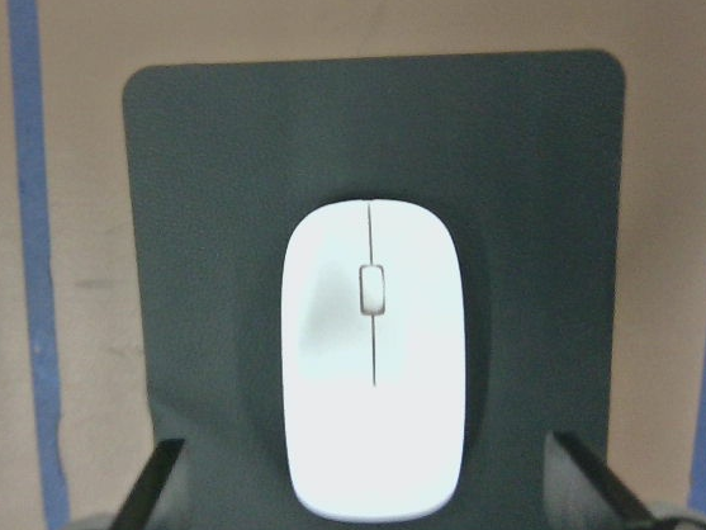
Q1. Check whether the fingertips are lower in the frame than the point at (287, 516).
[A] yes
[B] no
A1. B

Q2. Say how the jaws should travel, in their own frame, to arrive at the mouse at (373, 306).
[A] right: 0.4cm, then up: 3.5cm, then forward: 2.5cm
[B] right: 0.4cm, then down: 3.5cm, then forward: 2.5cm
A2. A

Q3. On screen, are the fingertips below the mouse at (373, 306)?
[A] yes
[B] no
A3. A

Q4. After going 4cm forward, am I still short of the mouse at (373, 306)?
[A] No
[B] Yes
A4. A

